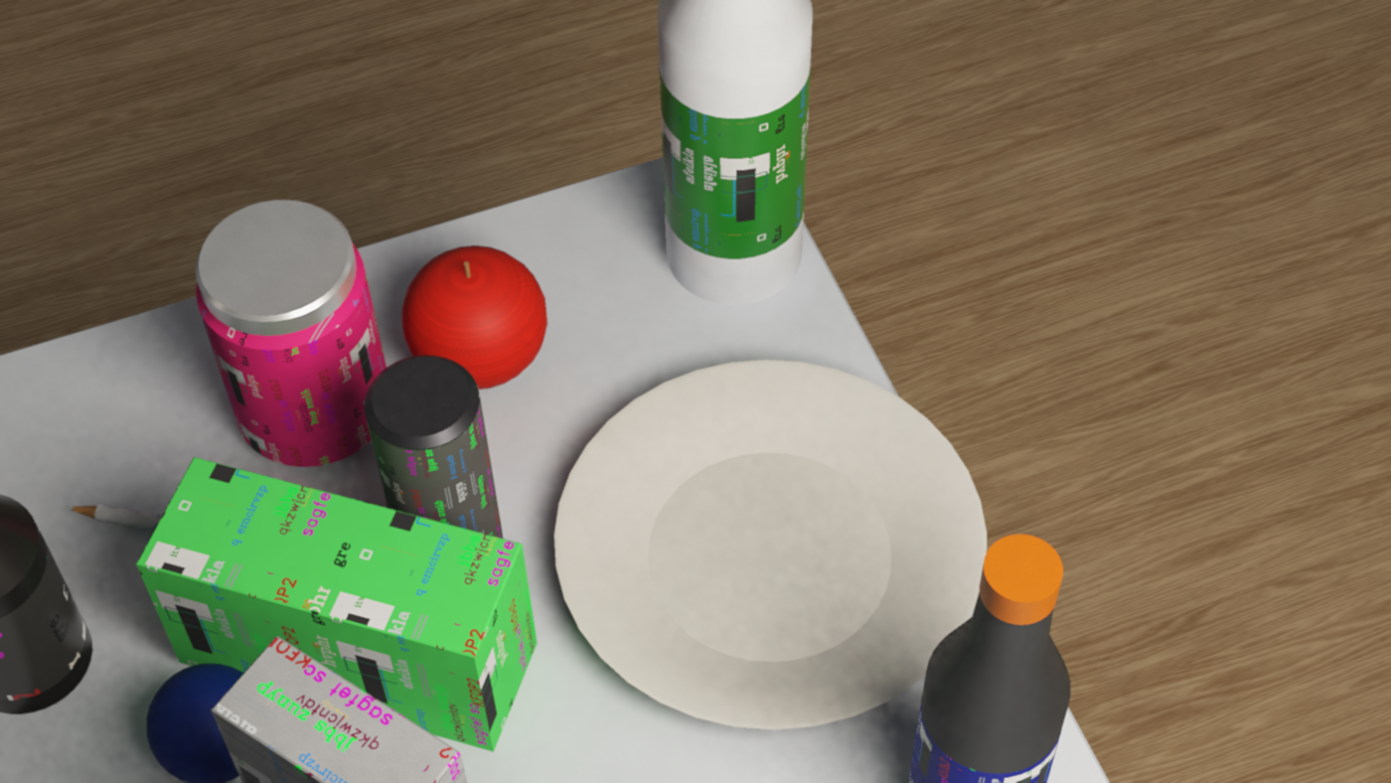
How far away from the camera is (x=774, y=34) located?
3.348ft

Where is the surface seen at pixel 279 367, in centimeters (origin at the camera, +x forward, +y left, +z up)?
(103.8, 20.2, 1.2)

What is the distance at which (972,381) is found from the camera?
2005 mm

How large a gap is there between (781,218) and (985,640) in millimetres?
357

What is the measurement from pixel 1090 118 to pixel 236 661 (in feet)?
4.552

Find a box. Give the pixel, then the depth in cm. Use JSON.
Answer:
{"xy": [345, 595], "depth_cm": 96.1}

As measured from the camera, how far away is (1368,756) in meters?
1.777

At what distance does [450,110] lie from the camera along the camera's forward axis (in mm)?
2213

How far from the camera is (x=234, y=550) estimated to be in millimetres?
976

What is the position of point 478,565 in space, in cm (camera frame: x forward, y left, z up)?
(96.9, 9.9, -7.9)

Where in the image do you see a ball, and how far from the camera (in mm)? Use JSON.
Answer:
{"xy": [192, 724], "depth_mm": 971}

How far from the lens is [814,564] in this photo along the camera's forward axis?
1.074 meters

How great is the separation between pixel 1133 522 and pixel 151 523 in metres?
1.062

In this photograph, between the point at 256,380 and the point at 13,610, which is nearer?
the point at 13,610

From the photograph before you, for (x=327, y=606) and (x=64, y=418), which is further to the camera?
(x=64, y=418)

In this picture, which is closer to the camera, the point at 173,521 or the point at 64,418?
the point at 173,521

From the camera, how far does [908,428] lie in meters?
1.102

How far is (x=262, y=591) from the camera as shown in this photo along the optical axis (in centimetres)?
96.3

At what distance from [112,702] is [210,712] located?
0.090 m
